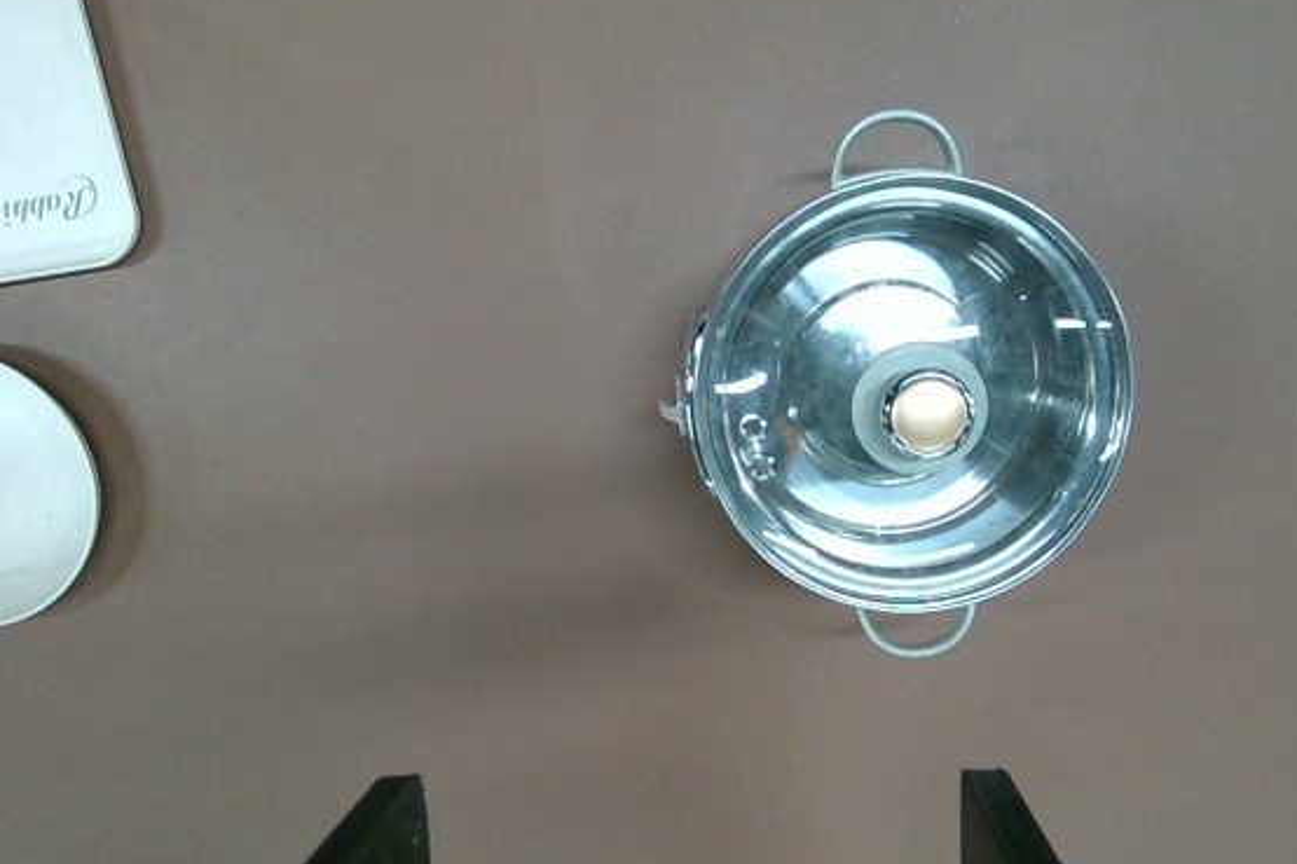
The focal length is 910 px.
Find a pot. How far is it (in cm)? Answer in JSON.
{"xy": [902, 408], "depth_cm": 44.5}
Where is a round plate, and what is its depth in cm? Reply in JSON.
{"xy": [50, 478], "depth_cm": 63.1}
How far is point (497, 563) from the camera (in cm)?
64.8
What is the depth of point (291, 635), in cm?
65.8
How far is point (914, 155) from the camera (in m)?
0.600
